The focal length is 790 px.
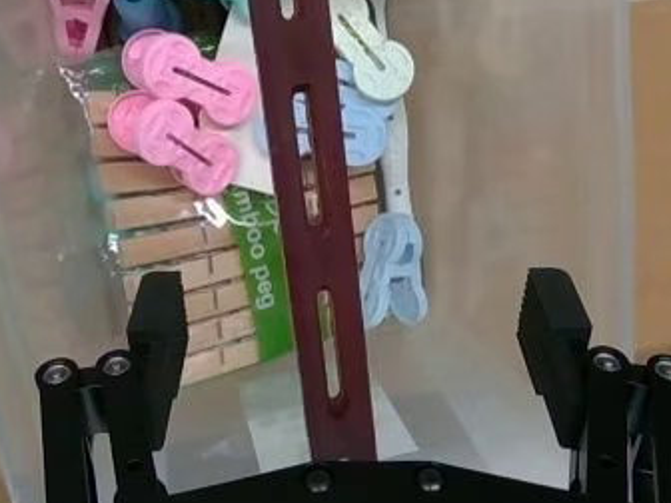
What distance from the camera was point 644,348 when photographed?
0.45 m

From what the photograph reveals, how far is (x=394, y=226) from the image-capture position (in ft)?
1.15

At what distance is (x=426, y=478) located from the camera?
0.12m

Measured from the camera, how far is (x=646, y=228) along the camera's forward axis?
42.4 centimetres

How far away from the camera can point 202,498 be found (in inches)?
4.74

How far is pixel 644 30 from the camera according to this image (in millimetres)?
389

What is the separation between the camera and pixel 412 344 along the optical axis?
1.316ft

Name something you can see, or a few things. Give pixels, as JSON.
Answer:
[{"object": "bar", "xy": [294, 74]}]
